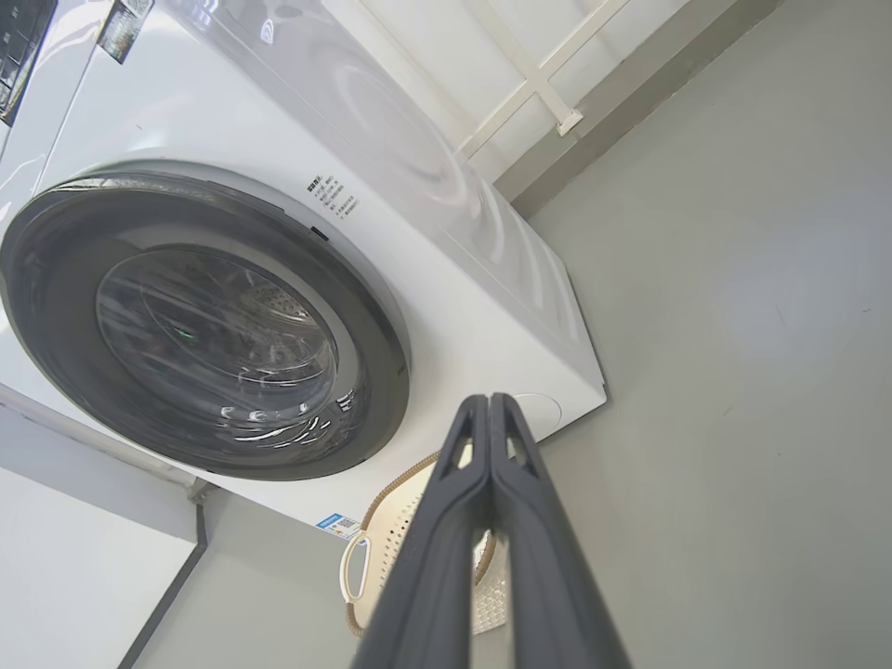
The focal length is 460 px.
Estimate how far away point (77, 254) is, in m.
0.445
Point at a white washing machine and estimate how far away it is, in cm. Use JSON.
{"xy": [208, 249], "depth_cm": 44.9}
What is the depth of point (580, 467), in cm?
61.7
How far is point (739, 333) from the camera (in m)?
0.558
